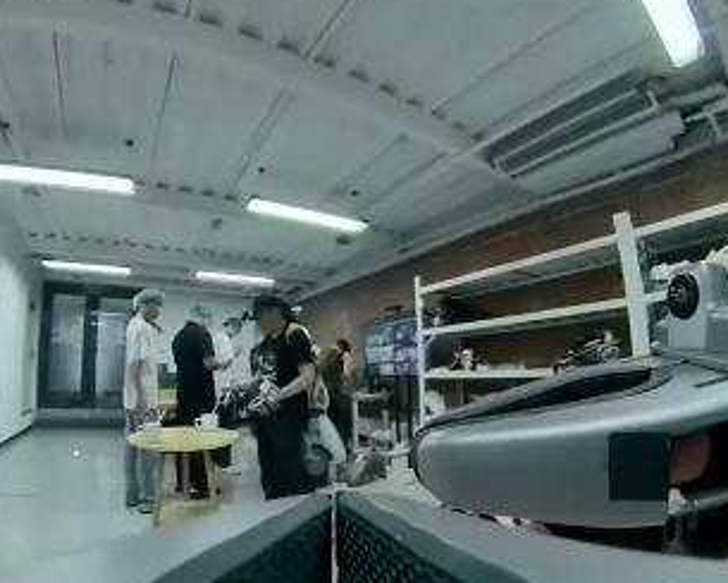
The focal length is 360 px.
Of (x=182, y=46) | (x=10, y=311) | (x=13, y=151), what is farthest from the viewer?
(x=10, y=311)

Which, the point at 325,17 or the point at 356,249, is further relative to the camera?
the point at 356,249

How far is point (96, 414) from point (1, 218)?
356.3 cm

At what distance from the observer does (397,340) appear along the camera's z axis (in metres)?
4.197

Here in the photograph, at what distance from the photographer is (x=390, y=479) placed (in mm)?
3191

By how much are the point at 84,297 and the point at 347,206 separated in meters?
4.825

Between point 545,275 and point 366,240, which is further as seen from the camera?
point 366,240

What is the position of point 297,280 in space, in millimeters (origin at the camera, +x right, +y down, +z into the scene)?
(-1105, -183, 5921)

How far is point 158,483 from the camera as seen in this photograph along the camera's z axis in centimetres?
158.0

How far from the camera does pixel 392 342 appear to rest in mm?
4256

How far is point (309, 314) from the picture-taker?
683.9cm

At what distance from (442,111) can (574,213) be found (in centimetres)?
160.1

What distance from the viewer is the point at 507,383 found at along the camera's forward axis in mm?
3135

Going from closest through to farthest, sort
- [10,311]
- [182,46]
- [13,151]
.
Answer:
[182,46], [13,151], [10,311]

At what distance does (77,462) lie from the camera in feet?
10.116

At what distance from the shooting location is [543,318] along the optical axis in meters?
2.670

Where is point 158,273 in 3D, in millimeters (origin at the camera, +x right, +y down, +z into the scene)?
(-3210, -311, 5171)

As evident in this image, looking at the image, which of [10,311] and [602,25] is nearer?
[602,25]

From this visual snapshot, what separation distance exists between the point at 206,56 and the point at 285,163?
61.07 inches

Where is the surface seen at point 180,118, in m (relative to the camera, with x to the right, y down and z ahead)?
(-1.380, -1.349, 2.440)

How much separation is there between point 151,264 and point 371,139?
3913 millimetres

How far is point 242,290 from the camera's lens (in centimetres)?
577.9

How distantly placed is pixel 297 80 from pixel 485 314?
9.108 ft
